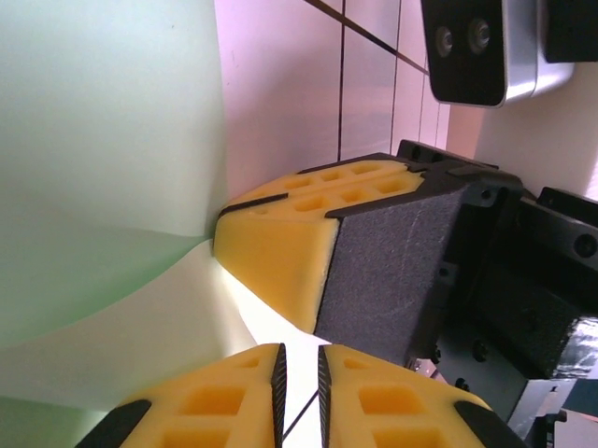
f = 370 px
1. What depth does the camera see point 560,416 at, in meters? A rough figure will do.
It's roughly 0.32 m from the lens.
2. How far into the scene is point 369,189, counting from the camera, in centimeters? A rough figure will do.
Estimated at 11 cm.
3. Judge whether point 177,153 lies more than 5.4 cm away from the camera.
yes
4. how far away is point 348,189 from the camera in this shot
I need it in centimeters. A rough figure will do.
Approximately 11 cm.
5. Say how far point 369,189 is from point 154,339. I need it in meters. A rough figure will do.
Roughly 0.07 m.
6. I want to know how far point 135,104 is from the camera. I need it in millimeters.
That's 87 mm.
